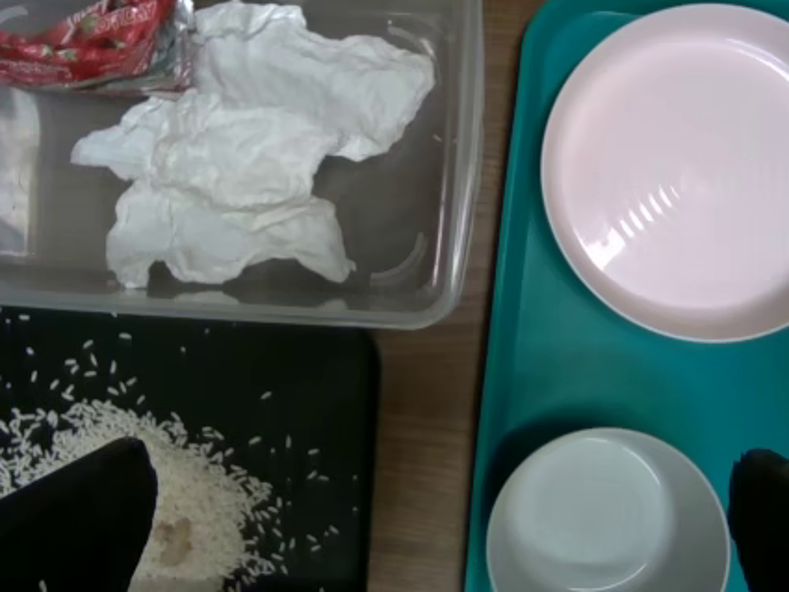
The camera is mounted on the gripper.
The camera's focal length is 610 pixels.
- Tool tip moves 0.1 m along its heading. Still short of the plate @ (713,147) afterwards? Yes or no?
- Yes
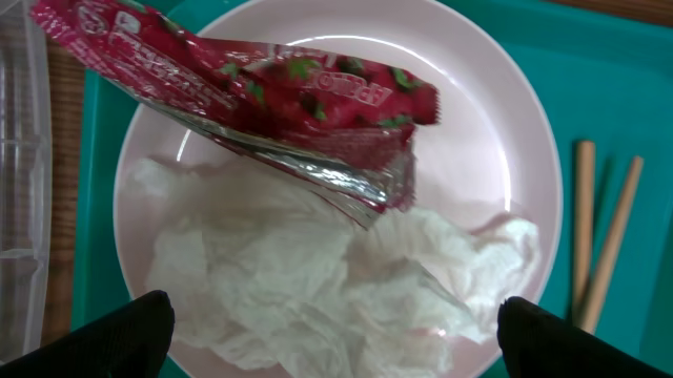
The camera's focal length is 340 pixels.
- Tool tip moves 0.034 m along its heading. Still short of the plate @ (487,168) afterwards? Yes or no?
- Yes
